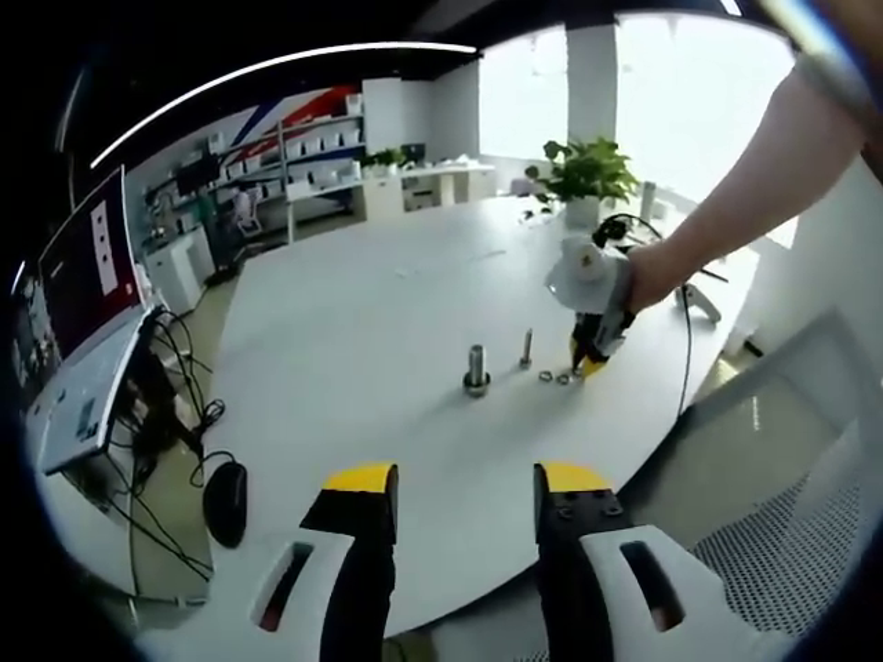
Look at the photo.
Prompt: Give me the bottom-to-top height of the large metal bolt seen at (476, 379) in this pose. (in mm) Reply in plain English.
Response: In this pose, the height of the large metal bolt seen at (476, 379) is 67 mm.

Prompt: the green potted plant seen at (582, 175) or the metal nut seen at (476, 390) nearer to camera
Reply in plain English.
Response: Of the green potted plant seen at (582, 175) and the metal nut seen at (476, 390), the shallower in depth is the metal nut.

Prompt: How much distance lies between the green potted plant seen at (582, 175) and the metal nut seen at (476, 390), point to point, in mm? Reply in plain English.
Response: The real-world distance between the green potted plant seen at (582, 175) and the metal nut seen at (476, 390) is approximately 857 mm.

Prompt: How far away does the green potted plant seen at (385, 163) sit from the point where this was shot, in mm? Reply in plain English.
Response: From the viewpoint of this photo, the green potted plant seen at (385, 163) is 2938 mm away.

